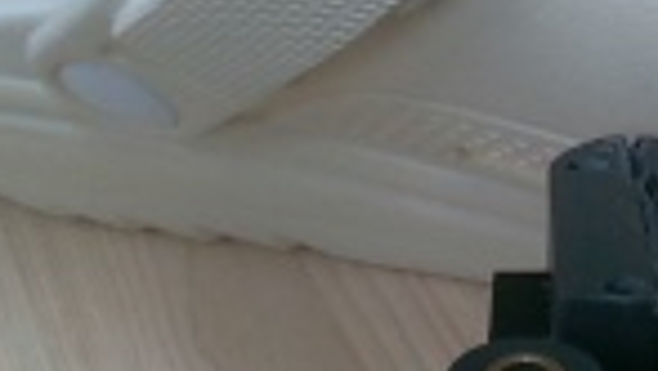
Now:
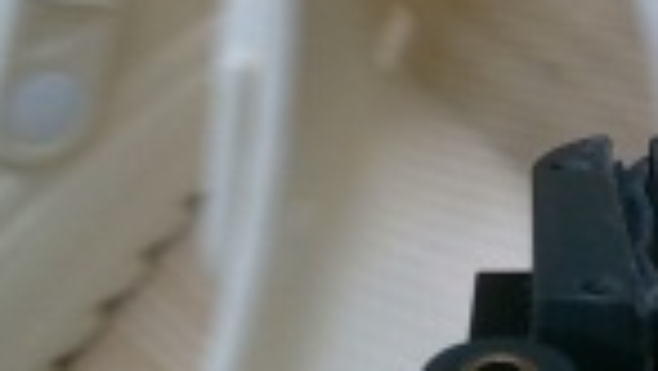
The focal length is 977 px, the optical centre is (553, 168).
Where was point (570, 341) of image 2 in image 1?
on the gripper
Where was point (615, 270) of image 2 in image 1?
on the gripper
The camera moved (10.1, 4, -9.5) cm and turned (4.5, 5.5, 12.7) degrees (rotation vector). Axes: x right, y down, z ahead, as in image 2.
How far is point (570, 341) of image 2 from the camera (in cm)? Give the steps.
Match in image 1: it moves with the camera, so can't triangulate
Depth ~ 7.8 cm
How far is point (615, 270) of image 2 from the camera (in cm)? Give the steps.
Match in image 1: it moves with the camera, so can't triangulate
Depth ~ 8.3 cm
